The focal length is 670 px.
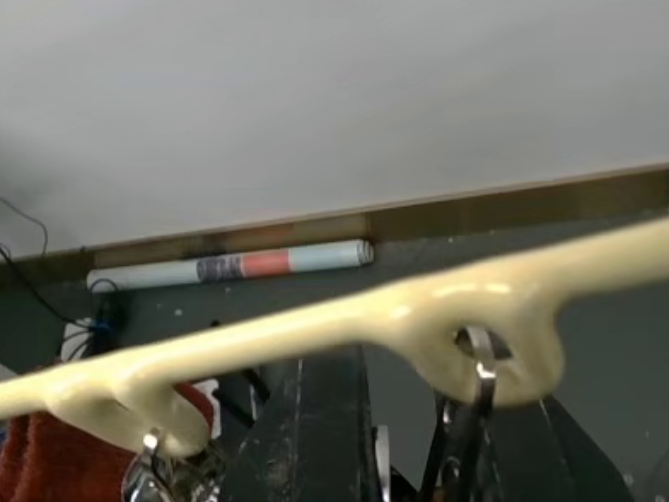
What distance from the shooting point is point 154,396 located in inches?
2.95

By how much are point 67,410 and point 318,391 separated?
0.093 ft

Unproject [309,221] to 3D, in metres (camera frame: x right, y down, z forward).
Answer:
(-0.042, -0.050, 1.129)

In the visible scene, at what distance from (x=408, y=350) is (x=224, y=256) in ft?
3.825

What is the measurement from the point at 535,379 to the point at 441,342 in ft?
0.038

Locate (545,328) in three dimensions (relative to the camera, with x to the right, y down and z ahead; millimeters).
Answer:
(21, 8, 67)

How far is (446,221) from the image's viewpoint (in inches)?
42.69

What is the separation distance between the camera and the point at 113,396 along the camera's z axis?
0.075m

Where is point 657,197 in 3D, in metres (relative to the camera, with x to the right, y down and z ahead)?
(0.479, -0.080, 0.987)

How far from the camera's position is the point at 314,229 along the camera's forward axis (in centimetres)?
114.2

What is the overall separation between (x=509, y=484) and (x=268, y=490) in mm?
24

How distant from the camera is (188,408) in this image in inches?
3.22

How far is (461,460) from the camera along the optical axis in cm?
7.1

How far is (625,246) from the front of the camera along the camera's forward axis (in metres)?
0.069

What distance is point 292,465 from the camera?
0.221 feet

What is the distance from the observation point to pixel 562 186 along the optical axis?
991 millimetres

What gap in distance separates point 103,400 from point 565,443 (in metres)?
0.051
